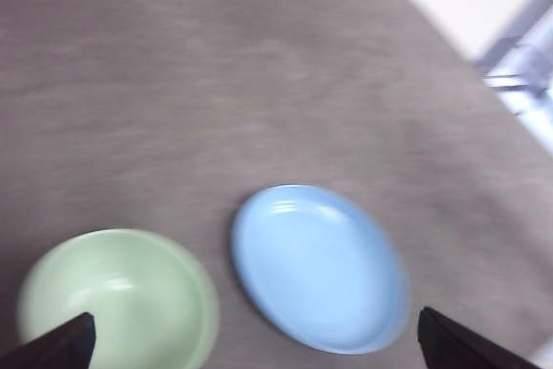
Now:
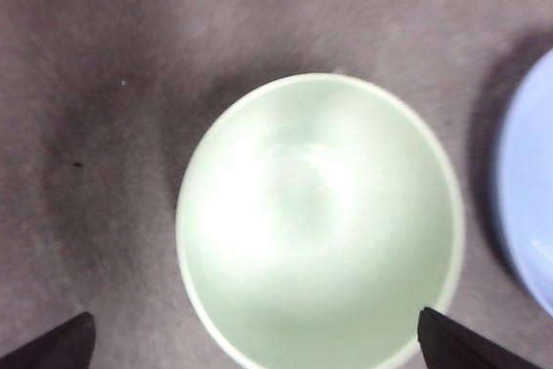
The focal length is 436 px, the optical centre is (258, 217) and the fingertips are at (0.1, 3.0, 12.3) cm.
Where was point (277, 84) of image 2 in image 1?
[80, 238]
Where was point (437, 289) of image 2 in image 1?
[198, 339]
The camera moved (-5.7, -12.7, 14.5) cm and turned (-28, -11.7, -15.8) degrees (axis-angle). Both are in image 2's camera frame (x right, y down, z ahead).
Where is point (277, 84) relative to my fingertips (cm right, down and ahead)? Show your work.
Match in image 1: (80, 238)
Lens distortion: small
Without the rotation = (80, 238) rotated by (28, 11.7, 15.8) degrees = (194, -23)
Shift in y = -23 − 84 = -107 px
Pixels from centre = -23 − 217 = -240 px
Depth = (focal length × move down − pixels from centre × move ahead) ÷ shift = (436 × (-12.7) − (-240) × 14.5) ÷ (-107) = (-5537.2 − (-3480)) ÷ (-107) = -2057.2 ÷ (-107) = 19.2 cm
Right of the camera = (x − centre x) × depth ÷ focal length = (277 − 258) × 19.2 ÷ 436 = 0.8 cm
Down from the camera = (y − centre y) × depth ÷ focal length = (84 − 217) × 19.2 ÷ 436 = -5.9 cm
Offset = (right, down, depth) − fingertips = (0.8, -5.9, 19.2) − (0.1, 3.0, 12.3) = (0.7, -8.9, 6.9) cm
Would closing now pinch that exact spot? no
